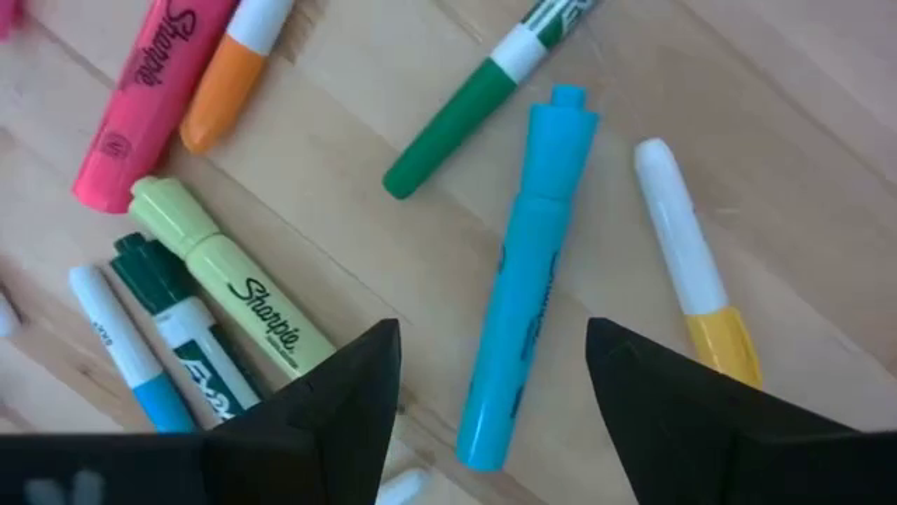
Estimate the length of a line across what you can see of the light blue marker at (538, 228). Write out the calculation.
Physical size ≈ 12.0 cm
Edges: (484, 471), (570, 86)
Size in pixels = sqrt((570 - 484)^2 + (471 - 86)^2) = 394 px
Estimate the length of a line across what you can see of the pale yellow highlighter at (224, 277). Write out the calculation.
Physical size ≈ 1.8 cm
Edges: (207, 293), (247, 256)
Size in pixels = sqrt((247 - 207)^2 + (293 - 256)^2) = 54 px
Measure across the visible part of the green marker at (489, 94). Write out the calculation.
Physical size ≈ 1.1 cm
Edges: (470, 76), (501, 105)
Size in pixels = sqrt((501 - 470)^2 + (105 - 76)^2) = 42 px
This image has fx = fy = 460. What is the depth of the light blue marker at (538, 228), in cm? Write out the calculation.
Depth = focal length * physical size / size in pixels = 460 * 12.0 / 394 = 14.0 cm
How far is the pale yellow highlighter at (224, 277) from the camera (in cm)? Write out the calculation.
Depth = focal length * physical size / size in pixels = 460 * 1.8 / 54 = 15.3 cm
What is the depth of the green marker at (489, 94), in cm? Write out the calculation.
Depth = focal length * physical size / size in pixels = 460 * 1.1 / 42 = 12.0 cm
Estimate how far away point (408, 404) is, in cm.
16.8
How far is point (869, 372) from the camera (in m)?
0.133
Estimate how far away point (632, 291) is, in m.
0.140
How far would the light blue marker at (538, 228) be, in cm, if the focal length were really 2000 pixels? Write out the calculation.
Depth = focal length * physical size / size in pixels = 2000 * 12.0 / 394 = 60.9 cm
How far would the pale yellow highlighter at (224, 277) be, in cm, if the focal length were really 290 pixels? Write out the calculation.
Depth = focal length * physical size / size in pixels = 290 * 1.8 / 54 = 9.7 cm
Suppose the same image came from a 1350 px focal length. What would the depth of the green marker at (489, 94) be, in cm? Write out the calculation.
Depth = focal length * physical size / size in pixels = 1350 * 1.1 / 42 = 35.4 cm
